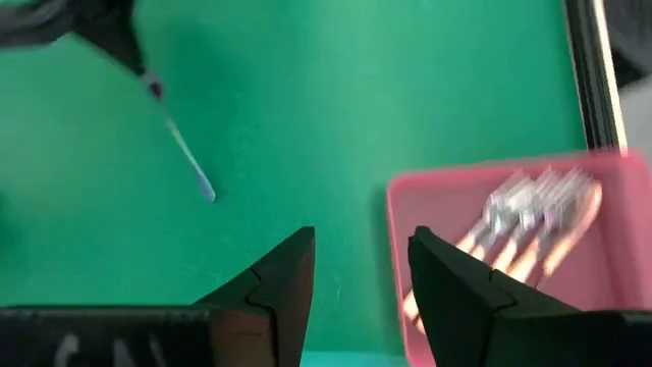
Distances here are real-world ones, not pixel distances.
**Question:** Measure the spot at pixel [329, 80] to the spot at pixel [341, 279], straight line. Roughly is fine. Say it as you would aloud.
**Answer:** Twenty-four centimetres.

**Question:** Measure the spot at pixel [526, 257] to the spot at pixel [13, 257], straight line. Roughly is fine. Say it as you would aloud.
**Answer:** Fifty-nine centimetres.

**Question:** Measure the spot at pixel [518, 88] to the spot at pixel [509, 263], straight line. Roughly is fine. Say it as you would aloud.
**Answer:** Twenty-one centimetres.

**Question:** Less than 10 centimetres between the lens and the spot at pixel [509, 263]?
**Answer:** No.

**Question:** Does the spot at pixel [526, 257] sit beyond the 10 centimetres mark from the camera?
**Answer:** Yes.

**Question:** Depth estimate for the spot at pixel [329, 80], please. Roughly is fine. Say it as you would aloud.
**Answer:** Forty centimetres.

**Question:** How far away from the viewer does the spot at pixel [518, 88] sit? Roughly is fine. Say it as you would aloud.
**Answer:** Forty centimetres.

